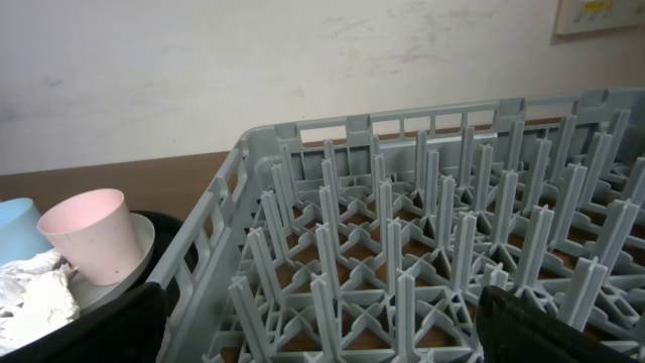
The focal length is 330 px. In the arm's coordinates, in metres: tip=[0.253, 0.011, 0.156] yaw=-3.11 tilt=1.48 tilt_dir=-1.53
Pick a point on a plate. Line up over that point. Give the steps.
Plate: at (145, 237)
Going straight down, the gripper lands: below the image
Error right in the image ≈ -0.222 m
Error up in the image ≈ 0.227 m
Image right, in the arm's axes = (cos(yaw), sin(yaw)) = (cos(-3.11), sin(-3.11)) = (-1.000, -0.032)
Image up, in the arm's axes = (-sin(yaw), cos(yaw)) = (0.032, -1.000)
Move = error right × image right + error up × image up = -0.222 × (-1.000, -0.032) + 0.227 × (0.032, -1.000) = (0.229, -0.220) m
Target = tip + move = (0.253, 0.011) + (0.229, -0.220) = (0.482, -0.209) m
Length of the move = √(0.229² + (-0.220)²) = 0.318 m
Lined up before the move (within 0.02 m)? 0.318 ≥ 0.02, so no
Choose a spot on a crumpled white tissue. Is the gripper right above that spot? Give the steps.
Crumpled white tissue: at (36, 292)
Going straight down, the gripper lands: below the image
Error right in the image ≈ -0.252 m
Error up in the image ≈ 0.122 m
Image right, in the arm's axes = (cos(yaw), sin(yaw)) = (cos(-3.11), sin(-3.11)) = (-1.000, -0.032)
Image up, in the arm's axes = (-sin(yaw), cos(yaw)) = (0.032, -1.000)
Move = error right × image right + error up × image up = -0.252 × (-1.000, -0.032) + 0.122 × (0.032, -1.000) = (0.256, -0.114) m
Target = tip + move = (0.253, 0.011) + (0.256, -0.114) = (0.509, -0.103) m
Length of the move = √(0.256² + (-0.114)²) = 0.280 m
Lined up (within 0.02 m)? 0.280 ≥ 0.02, so no
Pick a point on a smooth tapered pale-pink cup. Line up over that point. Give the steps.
Smooth tapered pale-pink cup: at (87, 232)
Going straight down, the gripper lands: below the image
Error right in the image ≈ -0.230 m
Error up in the image ≈ 0.172 m
Image right, in the arm's axes = (cos(yaw), sin(yaw)) = (cos(-3.11), sin(-3.11)) = (-1.000, -0.032)
Image up, in the arm's axes = (-sin(yaw), cos(yaw)) = (0.032, -1.000)
Move = error right × image right + error up × image up = -0.230 × (-1.000, -0.032) + 0.172 × (0.032, -1.000) = (0.236, -0.165) m
Target = tip + move = (0.253, 0.011) + (0.236, -0.165) = (0.489, -0.154) m
Length of the move = √(0.236² + (-0.165)²) = 0.288 m
Lined up before the move (within 0.02 m)? 0.288 ≥ 0.02, so no
